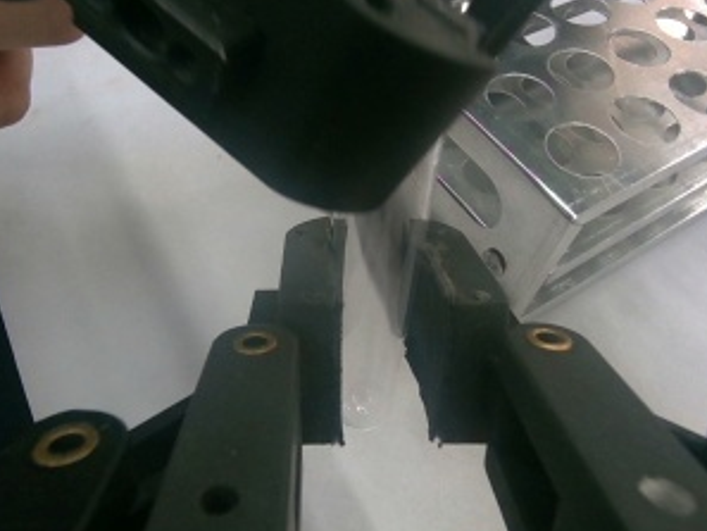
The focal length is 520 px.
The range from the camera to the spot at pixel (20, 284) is 7 inches.
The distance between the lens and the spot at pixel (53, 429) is 2 inches.
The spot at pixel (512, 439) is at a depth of 3 inches.
